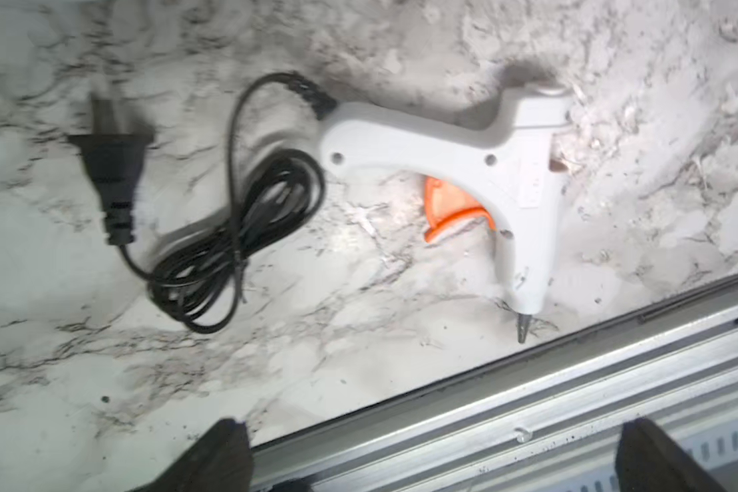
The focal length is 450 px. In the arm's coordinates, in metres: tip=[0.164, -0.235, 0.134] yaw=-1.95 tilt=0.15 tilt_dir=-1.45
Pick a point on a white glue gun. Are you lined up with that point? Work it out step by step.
White glue gun: at (464, 154)
Spot straight below the gripper: (390, 195)
Offset right in the picture ≈ 0.030 m
Offset up in the picture ≈ 0.026 m
Picture right, in the arm's axes = (cos(yaw), sin(yaw)) = (cos(-1.95), sin(-1.95)) = (-0.370, -0.929)
Picture up, in the arm's axes = (-sin(yaw), cos(yaw)) = (0.929, -0.370)
Move = offset right × picture right + offset up × picture up = 0.030 × (-0.370, -0.929) + 0.026 × (0.929, -0.370) = (0.013, -0.037) m
Goal = tip + move = (0.164, -0.235) + (0.013, -0.037) = (0.177, -0.272) m
Length of the move = √(0.013² + (-0.037)²) = 0.039 m
Lined up (within 0.02 m)? 0.039 ≥ 0.02, so no
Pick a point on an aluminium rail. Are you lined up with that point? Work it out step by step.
Aluminium rail: at (671, 334)
Spot straight below the gripper: (390, 195)
Offset right in the picture ≈ 0.156 m
Offset up in the picture ≈ -0.087 m
Picture right, in the arm's axes = (cos(yaw), sin(yaw)) = (cos(-1.95), sin(-1.95)) = (-0.370, -0.929)
Picture up, in the arm's axes = (-sin(yaw), cos(yaw)) = (0.929, -0.370)
Move = offset right × picture right + offset up × picture up = 0.156 × (-0.370, -0.929) + (-0.087) × (0.929, -0.370) = (-0.139, -0.113) m
Goal = tip + move = (0.164, -0.235) + (-0.139, -0.113) = (0.025, -0.348) m
Length of the move = √((-0.139)² + (-0.113)²) = 0.179 m
Lined up (within 0.02 m)? 0.179 ≥ 0.02, so no
